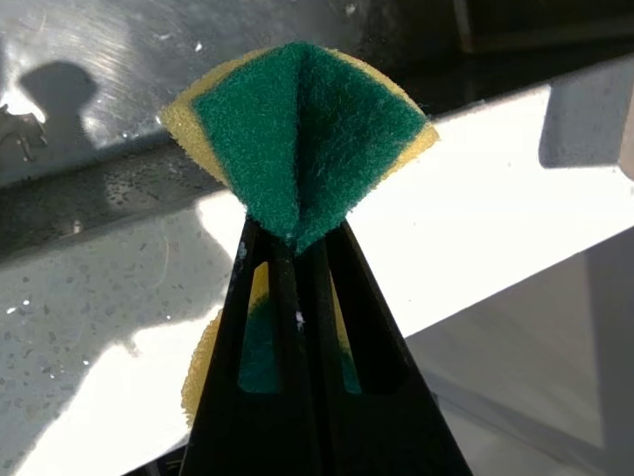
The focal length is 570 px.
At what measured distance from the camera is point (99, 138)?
1.317 feet

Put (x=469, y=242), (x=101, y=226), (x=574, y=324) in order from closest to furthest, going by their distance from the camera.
(x=101, y=226) < (x=469, y=242) < (x=574, y=324)

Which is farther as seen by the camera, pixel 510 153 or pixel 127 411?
pixel 510 153

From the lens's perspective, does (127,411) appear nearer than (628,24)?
Yes

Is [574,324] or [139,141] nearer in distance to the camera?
[139,141]

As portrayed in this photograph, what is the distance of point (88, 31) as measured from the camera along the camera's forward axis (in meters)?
0.39

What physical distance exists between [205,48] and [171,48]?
0.090 ft

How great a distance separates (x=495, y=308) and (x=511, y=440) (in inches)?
7.08

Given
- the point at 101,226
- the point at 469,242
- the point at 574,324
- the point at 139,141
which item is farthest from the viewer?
the point at 574,324

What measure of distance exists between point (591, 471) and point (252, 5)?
0.58 m

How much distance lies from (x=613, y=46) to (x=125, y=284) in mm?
359

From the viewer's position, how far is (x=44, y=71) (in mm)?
377

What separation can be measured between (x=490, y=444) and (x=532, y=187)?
0.57 m

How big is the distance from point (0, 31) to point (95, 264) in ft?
0.83

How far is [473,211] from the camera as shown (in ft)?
0.98

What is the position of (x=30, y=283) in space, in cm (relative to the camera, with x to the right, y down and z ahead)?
(-10.6, 1.7, 19.5)

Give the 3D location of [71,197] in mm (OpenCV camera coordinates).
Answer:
(-137, -23, 298)

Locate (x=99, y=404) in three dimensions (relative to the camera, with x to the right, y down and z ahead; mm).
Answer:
(-86, 66, 213)

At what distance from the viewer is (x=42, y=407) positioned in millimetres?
202

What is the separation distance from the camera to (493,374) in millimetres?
734

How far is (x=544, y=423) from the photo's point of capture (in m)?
0.68

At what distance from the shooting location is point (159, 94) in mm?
423

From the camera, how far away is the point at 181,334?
227 mm
